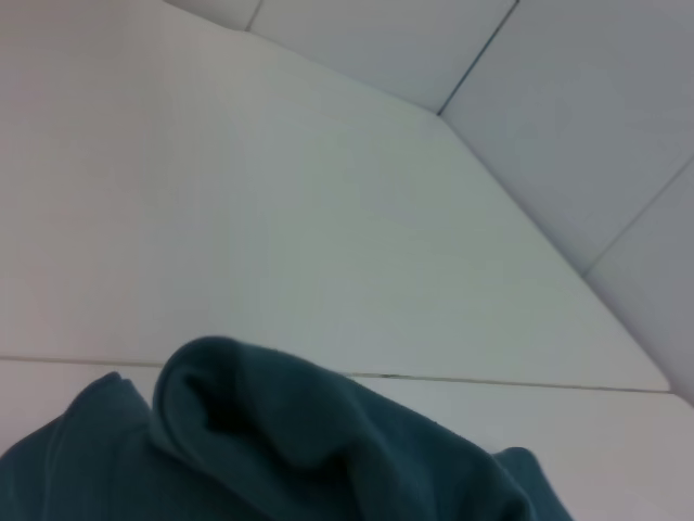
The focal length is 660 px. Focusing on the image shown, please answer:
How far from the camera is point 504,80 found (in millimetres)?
1051

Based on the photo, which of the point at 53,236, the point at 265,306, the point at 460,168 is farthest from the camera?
the point at 460,168

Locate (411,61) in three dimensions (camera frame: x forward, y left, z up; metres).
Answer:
(1.048, -0.113, 0.322)

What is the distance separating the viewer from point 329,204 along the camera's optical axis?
0.645 meters

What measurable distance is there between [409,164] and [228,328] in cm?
50.3

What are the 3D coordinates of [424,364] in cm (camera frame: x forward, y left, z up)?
(51.8, -6.6, -7.8)

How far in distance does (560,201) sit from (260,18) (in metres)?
0.488

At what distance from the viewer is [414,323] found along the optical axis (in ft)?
1.829

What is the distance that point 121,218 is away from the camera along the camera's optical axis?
1.480ft

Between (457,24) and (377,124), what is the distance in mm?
247

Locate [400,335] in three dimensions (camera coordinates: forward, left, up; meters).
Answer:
(0.532, -0.049, -0.057)

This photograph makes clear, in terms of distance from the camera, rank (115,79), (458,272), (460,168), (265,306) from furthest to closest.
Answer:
(460,168) → (458,272) → (115,79) → (265,306)

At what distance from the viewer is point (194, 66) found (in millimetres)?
718

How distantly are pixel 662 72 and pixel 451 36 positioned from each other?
1.057 ft

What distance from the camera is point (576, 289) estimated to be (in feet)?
2.797

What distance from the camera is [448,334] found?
0.576m

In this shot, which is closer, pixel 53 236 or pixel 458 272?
pixel 53 236

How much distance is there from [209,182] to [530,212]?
0.584 meters

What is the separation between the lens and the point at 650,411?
68.7 centimetres

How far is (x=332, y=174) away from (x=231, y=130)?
11.9 cm

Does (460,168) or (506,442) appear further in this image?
(460,168)

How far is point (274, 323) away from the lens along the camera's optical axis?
453mm
